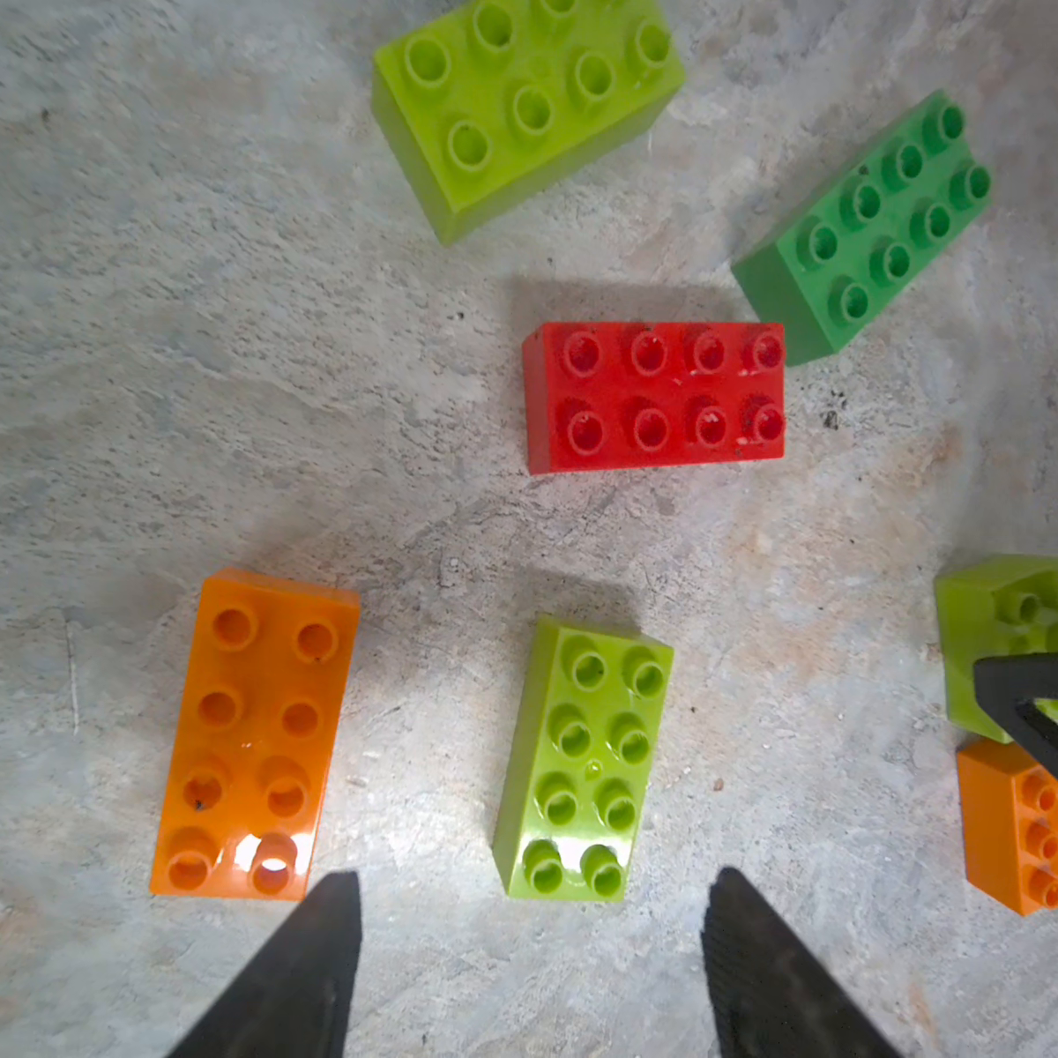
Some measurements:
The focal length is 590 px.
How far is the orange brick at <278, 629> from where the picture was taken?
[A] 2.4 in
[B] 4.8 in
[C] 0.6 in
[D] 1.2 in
[B] 4.8 in
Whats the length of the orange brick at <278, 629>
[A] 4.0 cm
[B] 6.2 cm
[B] 6.2 cm
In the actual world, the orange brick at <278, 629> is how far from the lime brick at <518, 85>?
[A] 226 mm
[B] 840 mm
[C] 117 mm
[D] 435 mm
[C] 117 mm
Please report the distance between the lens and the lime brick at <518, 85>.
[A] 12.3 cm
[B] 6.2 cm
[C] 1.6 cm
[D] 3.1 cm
[A] 12.3 cm
